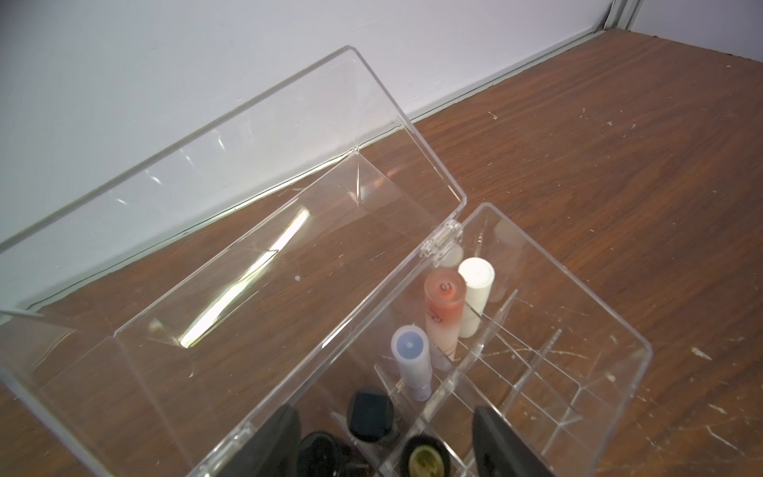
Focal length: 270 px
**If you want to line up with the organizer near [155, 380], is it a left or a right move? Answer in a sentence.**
The organizer near [155, 380] lies to the gripper's left.

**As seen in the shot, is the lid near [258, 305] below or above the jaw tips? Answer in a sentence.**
In the shot, the lid near [258, 305] is above the jaw tips.

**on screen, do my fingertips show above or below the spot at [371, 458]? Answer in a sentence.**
In the frame, the fingertips are above the spot at [371, 458].

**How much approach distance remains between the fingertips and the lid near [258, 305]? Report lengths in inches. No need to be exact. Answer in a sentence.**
Projected onto the approach axis, the distance from the fingertips to the lid near [258, 305] comes to 6 inches.

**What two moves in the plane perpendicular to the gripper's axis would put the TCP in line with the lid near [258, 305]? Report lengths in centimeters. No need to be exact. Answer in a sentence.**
To line the gripper up with the lid near [258, 305] in its own frame, it should move 11 centimeters to the left and 6 centimeters down.

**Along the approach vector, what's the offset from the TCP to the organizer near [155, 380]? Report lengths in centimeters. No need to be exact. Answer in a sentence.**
The gripper's remaining advance to be level with the organizer near [155, 380] is 9 centimeters.

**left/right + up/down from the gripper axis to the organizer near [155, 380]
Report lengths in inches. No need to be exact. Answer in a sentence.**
The sideways and vertical offset from the gripper's axis to the organizer near [155, 380] is 7 inches to the left and 4 inches down.

